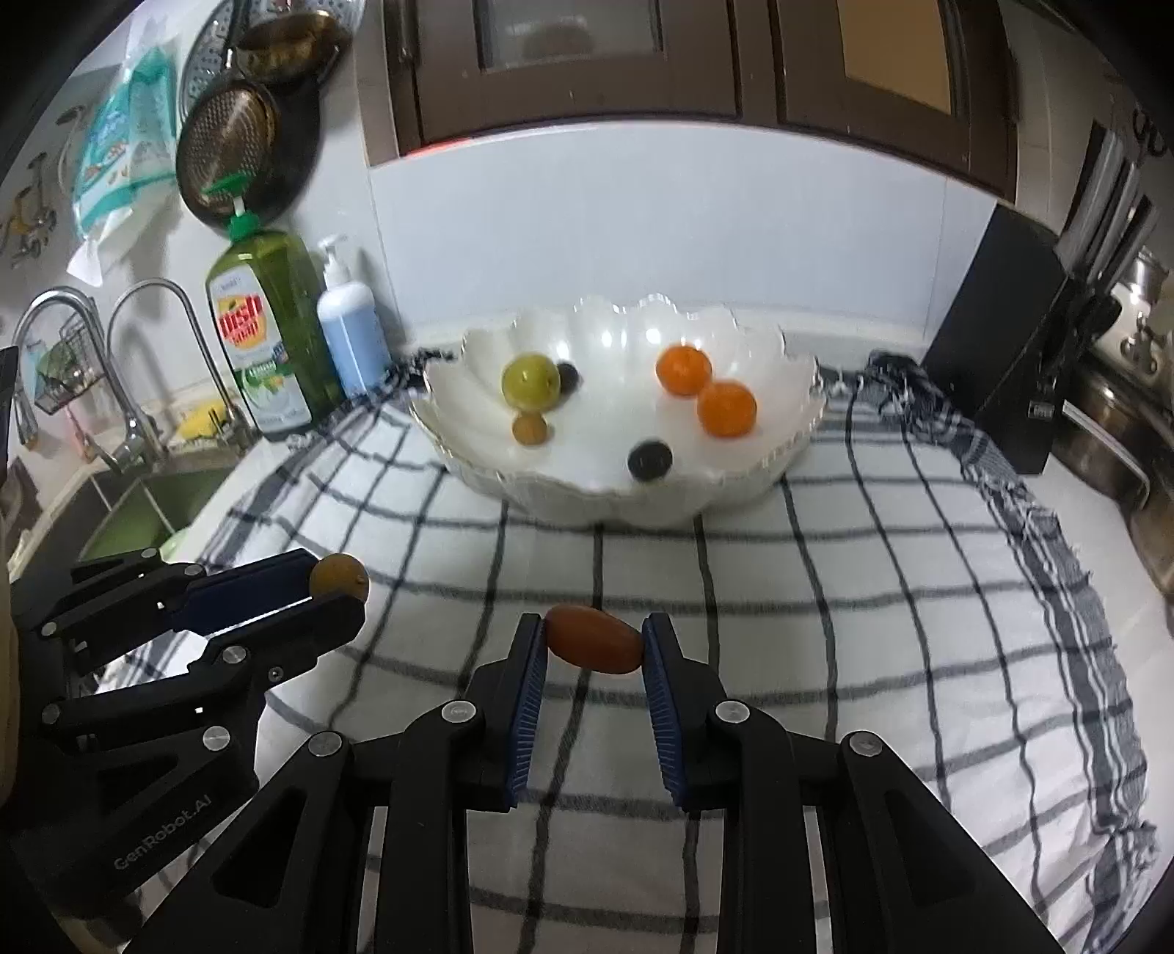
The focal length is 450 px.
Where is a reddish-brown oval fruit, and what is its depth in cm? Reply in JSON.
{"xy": [594, 640], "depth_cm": 11.7}
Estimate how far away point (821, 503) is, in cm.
28.1
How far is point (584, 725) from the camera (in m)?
0.187
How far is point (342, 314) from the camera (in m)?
0.357
